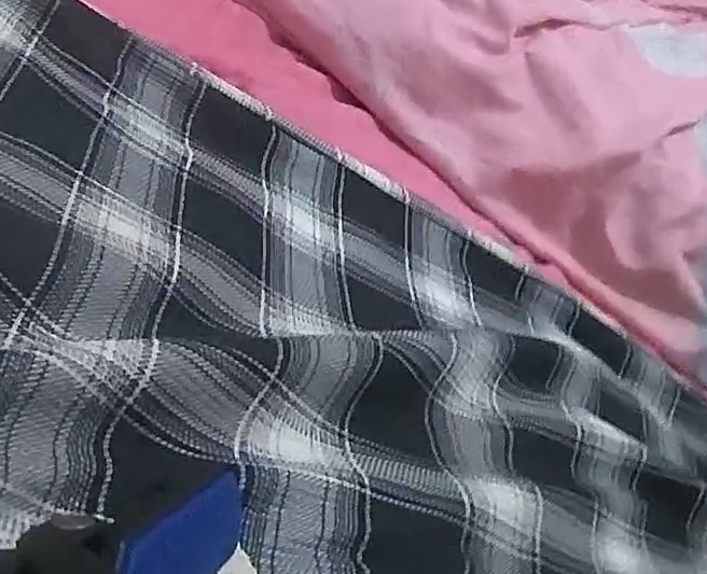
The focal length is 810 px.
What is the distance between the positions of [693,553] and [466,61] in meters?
0.266

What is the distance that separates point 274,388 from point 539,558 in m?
0.086

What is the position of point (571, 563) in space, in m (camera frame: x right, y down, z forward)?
(0.061, 0.080, 0.215)

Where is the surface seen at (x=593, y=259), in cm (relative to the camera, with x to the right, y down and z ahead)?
(12.8, -1.5, 41.9)

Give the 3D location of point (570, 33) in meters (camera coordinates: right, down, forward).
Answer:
(0.127, -0.153, 0.454)

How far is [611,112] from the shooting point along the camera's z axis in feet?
1.388

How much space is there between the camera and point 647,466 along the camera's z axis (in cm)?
29.4

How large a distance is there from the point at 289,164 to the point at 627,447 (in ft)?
0.551

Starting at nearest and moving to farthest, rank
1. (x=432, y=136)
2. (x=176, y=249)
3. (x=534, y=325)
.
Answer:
(x=176, y=249), (x=534, y=325), (x=432, y=136)

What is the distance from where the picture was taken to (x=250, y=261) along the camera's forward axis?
23.4 centimetres

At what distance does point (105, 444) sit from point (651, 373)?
30.0 centimetres

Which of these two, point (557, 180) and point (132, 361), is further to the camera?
point (557, 180)

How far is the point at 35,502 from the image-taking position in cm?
12.3

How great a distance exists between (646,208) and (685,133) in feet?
0.259

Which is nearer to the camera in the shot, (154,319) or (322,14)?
(154,319)

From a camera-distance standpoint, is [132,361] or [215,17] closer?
[132,361]

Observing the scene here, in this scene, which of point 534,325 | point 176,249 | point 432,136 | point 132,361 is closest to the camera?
point 132,361

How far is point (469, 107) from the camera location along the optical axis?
15.94 inches

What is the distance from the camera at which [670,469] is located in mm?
307

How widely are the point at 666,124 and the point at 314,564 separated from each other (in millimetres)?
380

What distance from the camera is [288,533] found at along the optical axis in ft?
0.505

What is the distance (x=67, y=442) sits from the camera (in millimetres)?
138

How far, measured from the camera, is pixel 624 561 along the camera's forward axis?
0.768ft
